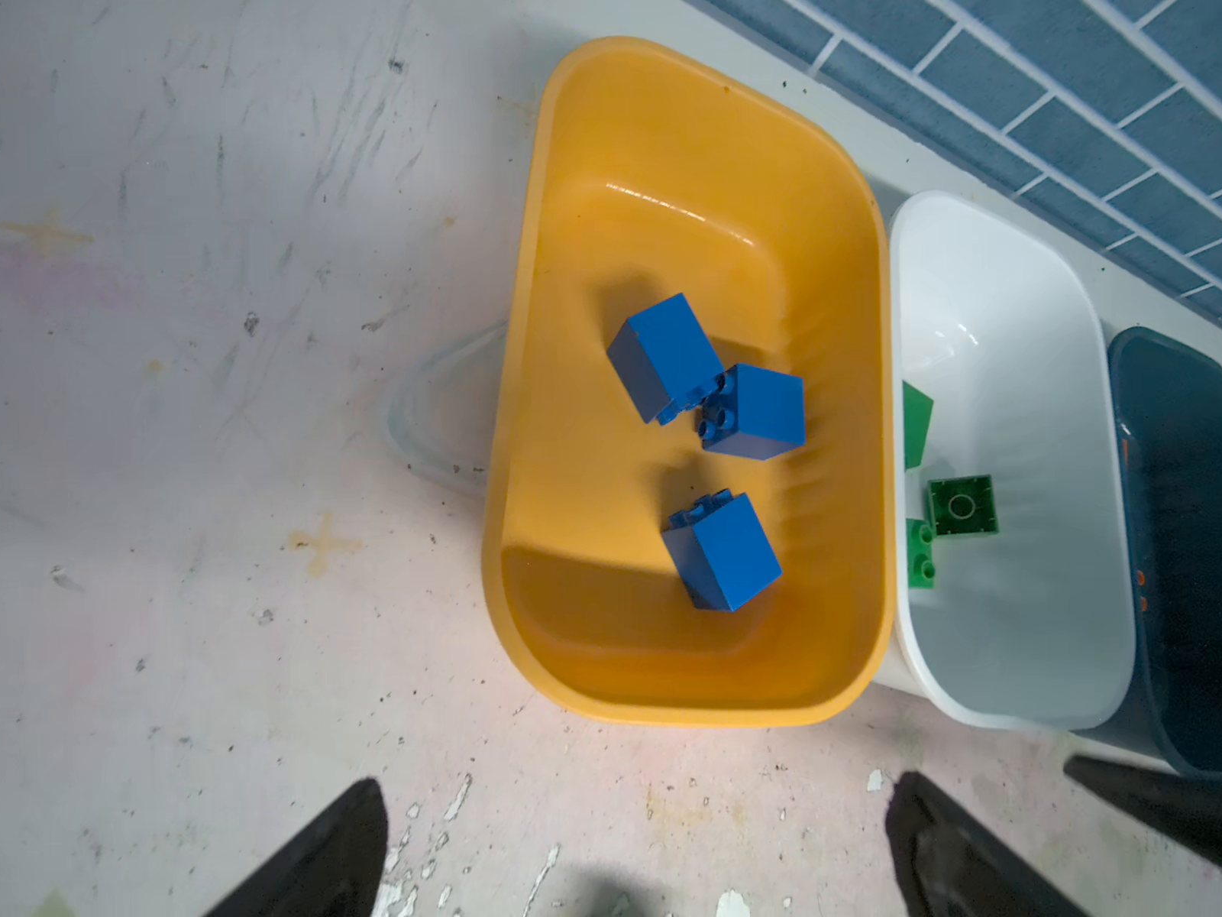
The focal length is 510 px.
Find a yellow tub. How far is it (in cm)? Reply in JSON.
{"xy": [692, 192], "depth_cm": 26.6}
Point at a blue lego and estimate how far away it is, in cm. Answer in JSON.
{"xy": [718, 545], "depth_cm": 21.9}
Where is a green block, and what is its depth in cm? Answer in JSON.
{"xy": [962, 501], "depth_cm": 29.9}
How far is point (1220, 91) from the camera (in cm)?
34.5
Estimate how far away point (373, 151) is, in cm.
22.9
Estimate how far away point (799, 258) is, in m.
0.279
